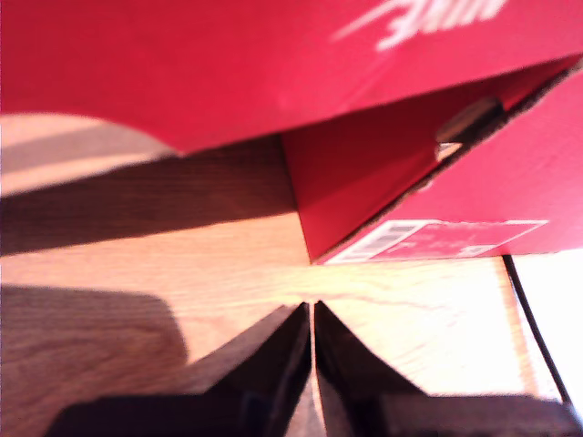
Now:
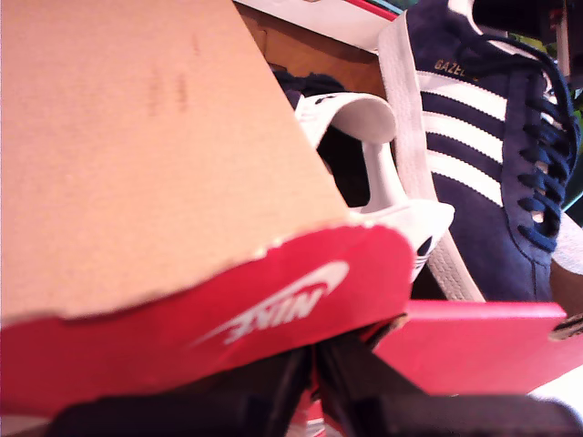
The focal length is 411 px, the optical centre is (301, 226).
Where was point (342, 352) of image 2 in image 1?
on the gripper
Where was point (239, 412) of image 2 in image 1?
on the gripper
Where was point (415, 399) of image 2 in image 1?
on the gripper
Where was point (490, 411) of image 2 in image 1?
on the gripper
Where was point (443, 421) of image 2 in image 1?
on the gripper
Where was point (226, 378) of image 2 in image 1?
on the gripper
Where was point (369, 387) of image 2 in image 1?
on the gripper
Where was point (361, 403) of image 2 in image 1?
on the gripper
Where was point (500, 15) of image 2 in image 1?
out of view
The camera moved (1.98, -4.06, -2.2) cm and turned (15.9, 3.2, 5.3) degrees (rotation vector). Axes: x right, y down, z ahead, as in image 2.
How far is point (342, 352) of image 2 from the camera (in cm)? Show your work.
Match in image 1: it moves with the camera, so can't triangulate
Estimated depth ≈ 9.6 cm
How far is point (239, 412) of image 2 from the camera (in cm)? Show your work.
Match in image 1: it moves with the camera, so can't triangulate
Estimated depth ≈ 5.5 cm
